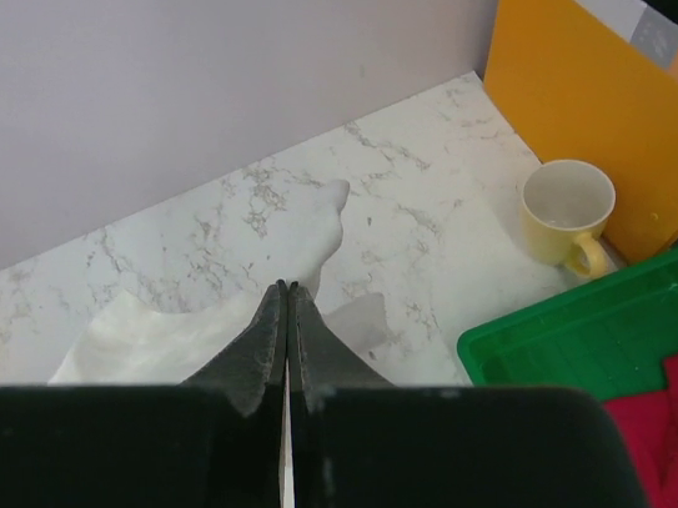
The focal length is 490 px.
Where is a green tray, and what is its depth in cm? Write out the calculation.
Pixel: (598, 338)
Edges: (573, 290), (615, 396)
Apparent span = √((615 - 573)² + (396 - 290)²) = 114 px
Actual span ≈ 10.8 cm
Distance = focal length × actual span / apparent span = 490 × 10.8 / 114 = 46.4 cm
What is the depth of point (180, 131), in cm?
66.9
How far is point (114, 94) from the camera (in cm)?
59.6
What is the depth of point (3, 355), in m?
0.716
